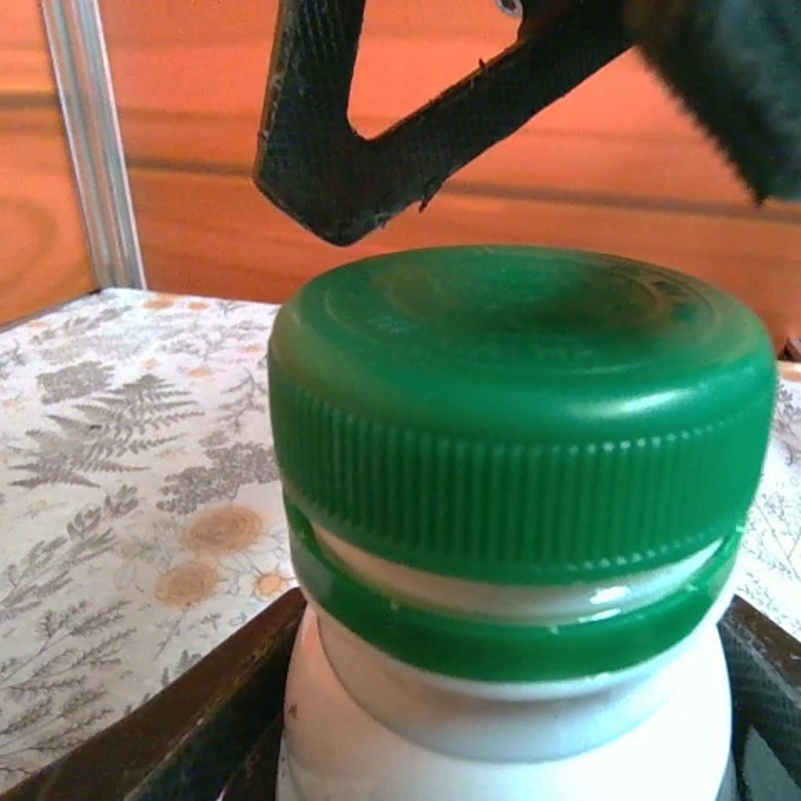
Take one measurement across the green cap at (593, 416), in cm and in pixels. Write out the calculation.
Actual span ≈ 4.4 cm
Edge pixels: (272, 416), (770, 416)
Span in pixels = 770 - 272 = 498 px
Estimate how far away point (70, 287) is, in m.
0.689
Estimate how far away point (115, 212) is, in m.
0.692
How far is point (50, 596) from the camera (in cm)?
28.9
